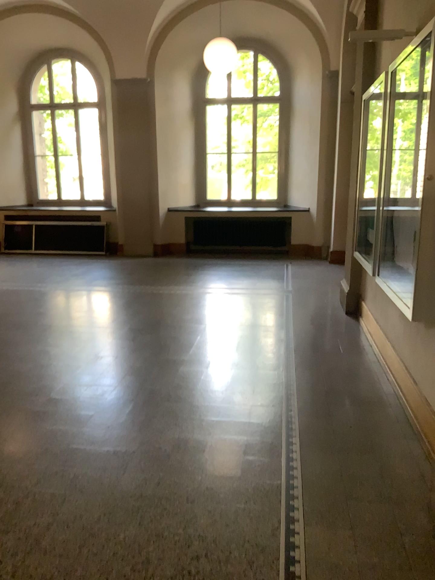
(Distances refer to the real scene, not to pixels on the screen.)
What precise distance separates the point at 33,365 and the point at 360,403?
2.53 m

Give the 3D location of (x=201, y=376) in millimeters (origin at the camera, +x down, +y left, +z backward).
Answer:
(690, 111, -3633)

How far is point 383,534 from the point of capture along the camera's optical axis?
2.03 m

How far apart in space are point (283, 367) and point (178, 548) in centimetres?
203

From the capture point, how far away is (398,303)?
2.86 metres

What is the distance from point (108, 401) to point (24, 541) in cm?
128

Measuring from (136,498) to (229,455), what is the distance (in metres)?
0.56

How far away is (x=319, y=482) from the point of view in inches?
93.0

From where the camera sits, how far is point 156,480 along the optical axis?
7.88 ft

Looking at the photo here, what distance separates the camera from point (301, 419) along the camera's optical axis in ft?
9.78

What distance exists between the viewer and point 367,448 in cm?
265

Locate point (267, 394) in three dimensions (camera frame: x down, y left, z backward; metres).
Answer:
(0.76, -0.35, -3.33)

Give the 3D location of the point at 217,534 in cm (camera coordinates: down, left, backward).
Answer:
(104, 0, -201)

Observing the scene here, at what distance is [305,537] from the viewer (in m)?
2.01

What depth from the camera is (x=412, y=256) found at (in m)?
3.03

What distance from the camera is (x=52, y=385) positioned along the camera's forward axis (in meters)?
3.51

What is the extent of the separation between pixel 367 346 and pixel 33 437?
2.79 m

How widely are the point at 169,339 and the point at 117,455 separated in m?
1.85
